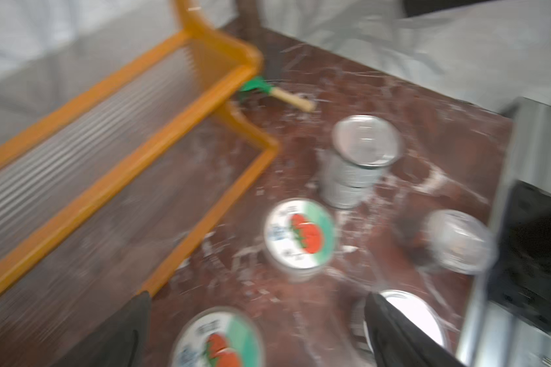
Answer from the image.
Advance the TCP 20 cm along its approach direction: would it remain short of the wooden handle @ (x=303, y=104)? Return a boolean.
true
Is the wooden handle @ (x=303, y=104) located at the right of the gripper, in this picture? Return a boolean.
true
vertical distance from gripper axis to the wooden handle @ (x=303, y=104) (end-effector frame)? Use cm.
up by 1.7 cm
